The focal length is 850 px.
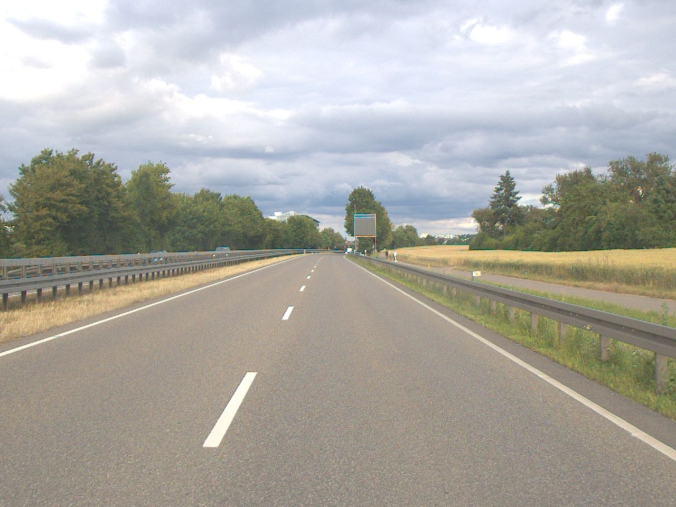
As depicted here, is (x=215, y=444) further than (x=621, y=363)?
No

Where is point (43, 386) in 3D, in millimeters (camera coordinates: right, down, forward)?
(-3200, 1377, 9327)

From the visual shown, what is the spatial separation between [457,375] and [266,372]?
2.35 metres

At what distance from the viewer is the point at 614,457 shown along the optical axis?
20.5ft

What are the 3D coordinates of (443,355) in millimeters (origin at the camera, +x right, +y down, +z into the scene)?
(1532, 1399, 12310)

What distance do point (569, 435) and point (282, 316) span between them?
12.6 meters

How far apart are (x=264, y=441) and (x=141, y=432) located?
3.46ft

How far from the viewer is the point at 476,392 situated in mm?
9116

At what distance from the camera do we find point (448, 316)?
19.4m

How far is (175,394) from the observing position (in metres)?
8.89

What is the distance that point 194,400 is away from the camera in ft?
28.4

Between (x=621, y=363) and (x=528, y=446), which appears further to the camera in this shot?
(x=621, y=363)

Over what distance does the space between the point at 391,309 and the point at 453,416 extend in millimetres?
13645

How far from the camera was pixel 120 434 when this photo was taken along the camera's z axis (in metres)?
7.09

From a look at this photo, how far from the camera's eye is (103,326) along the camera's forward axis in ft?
54.2

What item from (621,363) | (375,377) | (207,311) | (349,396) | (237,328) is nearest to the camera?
(349,396)

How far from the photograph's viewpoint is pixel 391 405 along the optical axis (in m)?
8.35

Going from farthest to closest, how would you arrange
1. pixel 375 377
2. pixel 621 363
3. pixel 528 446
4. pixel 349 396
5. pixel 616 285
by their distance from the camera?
1. pixel 616 285
2. pixel 621 363
3. pixel 375 377
4. pixel 349 396
5. pixel 528 446

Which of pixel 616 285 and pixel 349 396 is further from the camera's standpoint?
pixel 616 285

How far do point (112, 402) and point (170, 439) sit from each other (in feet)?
5.93

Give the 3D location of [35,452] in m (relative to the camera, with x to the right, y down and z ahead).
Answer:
(-2.26, 1.41, 6.41)

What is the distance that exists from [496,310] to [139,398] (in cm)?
1210

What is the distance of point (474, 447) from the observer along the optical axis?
6615mm
